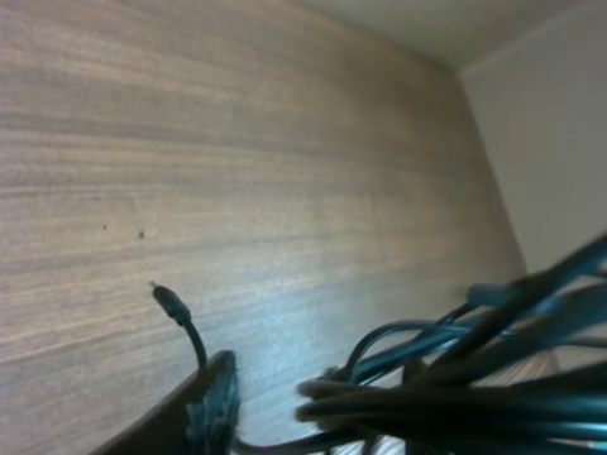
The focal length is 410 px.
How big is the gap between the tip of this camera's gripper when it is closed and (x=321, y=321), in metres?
0.335

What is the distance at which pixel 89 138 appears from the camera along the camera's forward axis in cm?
32.4

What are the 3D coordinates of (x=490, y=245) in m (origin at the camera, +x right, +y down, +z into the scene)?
(0.351, 0.034, 0.751)

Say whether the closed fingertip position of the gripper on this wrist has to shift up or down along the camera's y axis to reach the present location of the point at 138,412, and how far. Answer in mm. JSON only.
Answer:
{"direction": "down", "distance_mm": 95}

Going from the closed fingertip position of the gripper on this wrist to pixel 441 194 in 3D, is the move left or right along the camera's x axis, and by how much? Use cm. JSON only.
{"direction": "right", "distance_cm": 23.1}

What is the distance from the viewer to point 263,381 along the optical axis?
0.359 metres

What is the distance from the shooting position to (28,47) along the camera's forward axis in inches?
12.39

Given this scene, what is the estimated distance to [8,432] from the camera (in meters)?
0.242

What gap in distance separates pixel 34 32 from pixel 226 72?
6.81 inches

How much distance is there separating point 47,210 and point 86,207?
2.5 centimetres

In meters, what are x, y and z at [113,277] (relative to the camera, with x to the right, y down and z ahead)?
(-0.138, 0.036, 0.305)

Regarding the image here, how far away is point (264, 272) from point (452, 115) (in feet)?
1.973

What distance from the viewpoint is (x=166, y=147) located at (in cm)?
36.6

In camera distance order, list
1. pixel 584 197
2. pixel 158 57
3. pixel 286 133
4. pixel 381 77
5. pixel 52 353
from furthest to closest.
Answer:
pixel 584 197, pixel 381 77, pixel 286 133, pixel 158 57, pixel 52 353

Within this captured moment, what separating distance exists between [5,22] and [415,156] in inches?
20.92

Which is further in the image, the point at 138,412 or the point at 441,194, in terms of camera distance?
the point at 441,194

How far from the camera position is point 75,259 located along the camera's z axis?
0.959ft

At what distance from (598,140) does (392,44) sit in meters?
0.439

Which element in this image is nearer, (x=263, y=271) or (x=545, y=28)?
(x=263, y=271)

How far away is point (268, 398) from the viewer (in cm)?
35.7

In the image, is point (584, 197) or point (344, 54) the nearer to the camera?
point (344, 54)

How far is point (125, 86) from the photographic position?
1.173 feet

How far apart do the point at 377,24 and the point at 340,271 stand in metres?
0.453

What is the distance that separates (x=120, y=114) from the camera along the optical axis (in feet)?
1.137

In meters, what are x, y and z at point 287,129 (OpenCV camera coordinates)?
(-0.018, -0.113, 0.475)

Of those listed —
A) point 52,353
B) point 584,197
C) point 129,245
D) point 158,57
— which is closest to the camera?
point 52,353

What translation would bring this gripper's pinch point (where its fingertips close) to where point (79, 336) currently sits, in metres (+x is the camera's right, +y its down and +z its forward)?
(-0.153, 0.039, 0.184)
